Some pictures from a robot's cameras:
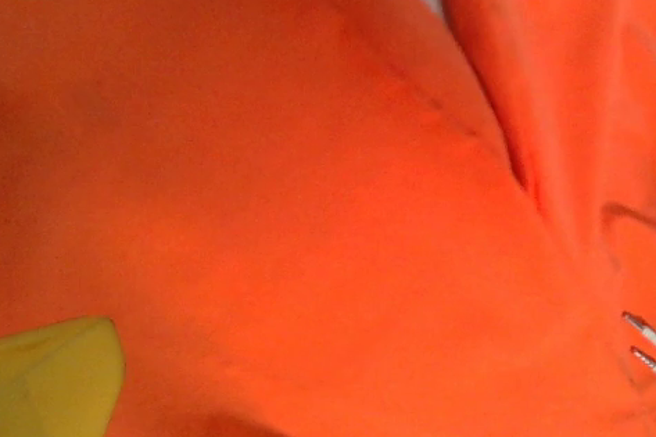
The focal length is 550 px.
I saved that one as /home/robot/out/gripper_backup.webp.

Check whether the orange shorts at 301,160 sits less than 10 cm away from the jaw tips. Yes
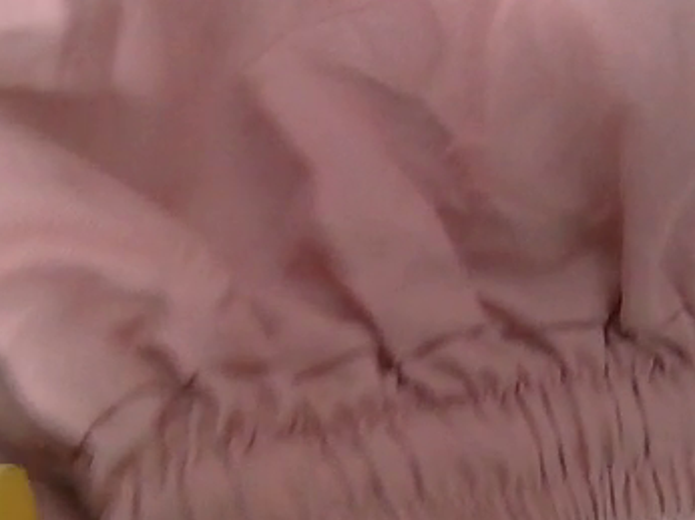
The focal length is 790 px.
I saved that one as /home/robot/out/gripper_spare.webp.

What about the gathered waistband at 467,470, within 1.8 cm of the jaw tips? No
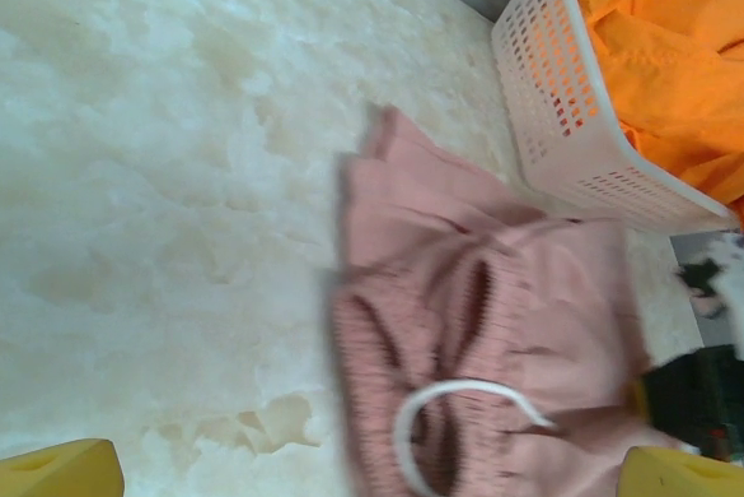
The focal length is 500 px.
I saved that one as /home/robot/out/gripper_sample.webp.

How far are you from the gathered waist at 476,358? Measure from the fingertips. 17.4 cm
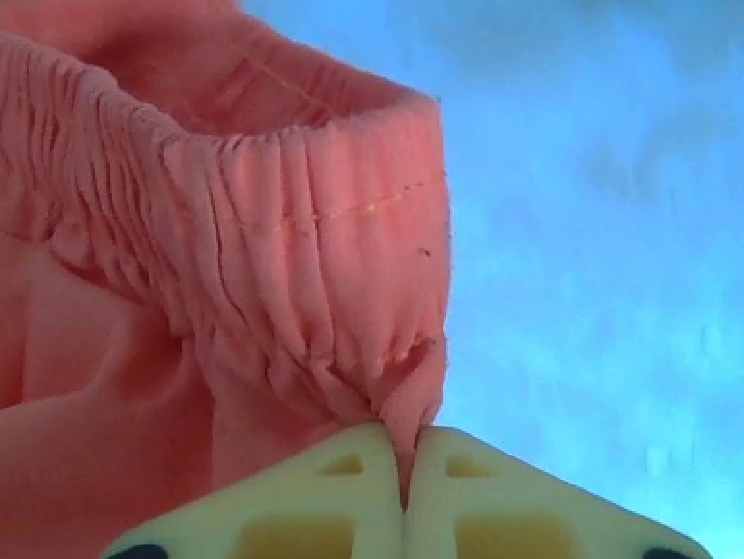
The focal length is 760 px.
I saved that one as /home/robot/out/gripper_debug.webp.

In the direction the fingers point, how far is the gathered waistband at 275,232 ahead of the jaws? 1.8 cm
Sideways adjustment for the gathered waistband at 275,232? 1.7 cm left
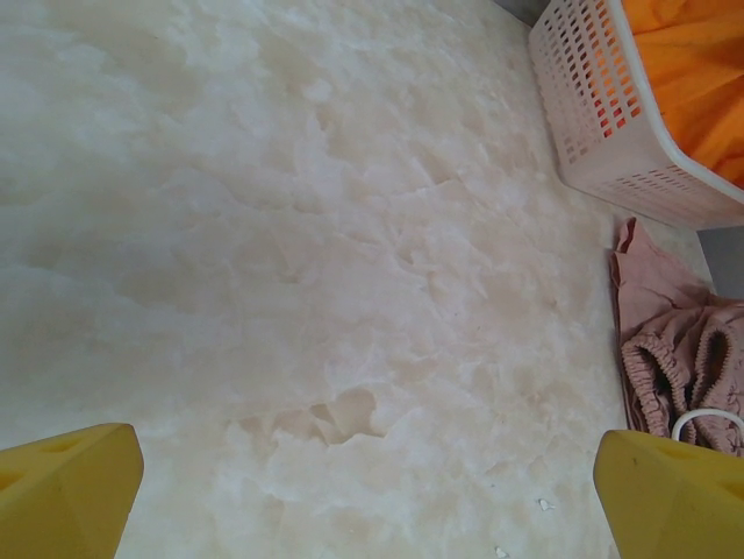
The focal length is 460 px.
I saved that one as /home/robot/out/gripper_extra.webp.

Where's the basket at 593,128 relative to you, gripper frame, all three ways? 20.1 cm right, 1.8 cm up and 35.7 cm forward
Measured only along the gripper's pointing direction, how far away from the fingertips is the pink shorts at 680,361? 26.6 cm
